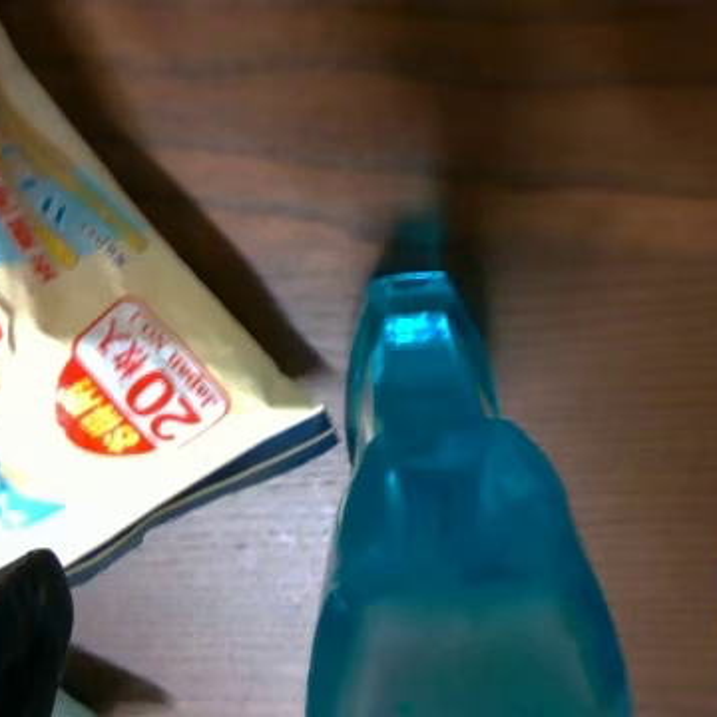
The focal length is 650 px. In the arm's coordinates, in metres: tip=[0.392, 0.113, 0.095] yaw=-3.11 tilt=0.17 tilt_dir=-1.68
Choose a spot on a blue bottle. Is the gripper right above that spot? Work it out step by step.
Blue bottle: at (467, 628)
Spot straight below the gripper: (372, 382)
Error right in the image ~ 0.009 m
Error up in the image ~ 0.016 m (measured in the arm's xy plane; from this camera angle, the point appears below the landing spot)
Image right, in the arm's axes = (cos(yaw), sin(yaw)) = (cos(-3.11), sin(-3.11)) = (-1.000, -0.032)
Image up, in the arm's axes = (-sin(yaw), cos(yaw)) = (0.032, -1.000)
Move = error right * image right + error up * image up = 0.009 * (-1.000, -0.032) + 0.016 * (0.032, -1.000) = (-0.008, -0.016) m
Target = tip + move = (0.392, 0.113) + (-0.008, -0.016) = (0.384, 0.097) m
Distance to move = sqrt((-0.008)**2 + (-0.016)**2) = 0.018 m
Lined up (within 0.02 m)? 0.018 < 0.02, so yes
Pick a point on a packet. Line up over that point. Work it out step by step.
Packet: at (28, 395)
Spot straight below the gripper: (372, 382)
Error right in the image ~ -0.075 m
Error up in the image ~ 0.013 m (measured in the arm's xy plane; from this camera angle, the point appears below the landing spot)
Image right, in the arm's axes = (cos(yaw), sin(yaw)) = (cos(-3.11), sin(-3.11)) = (-1.000, -0.032)
Image up, in the arm's axes = (-sin(yaw), cos(yaw)) = (0.032, -1.000)
Move = error right * image right + error up * image up = -0.075 * (-1.000, -0.032) + 0.013 * (0.032, -1.000) = (0.075, -0.011) m
Target = tip + move = (0.392, 0.113) + (0.075, -0.011) = (0.467, 0.102) m
Distance to move = sqrt(0.075**2 + (-0.011)**2) = 0.076 m
Lined up already (within 0.02 m)? 0.076 >= 0.02, so no
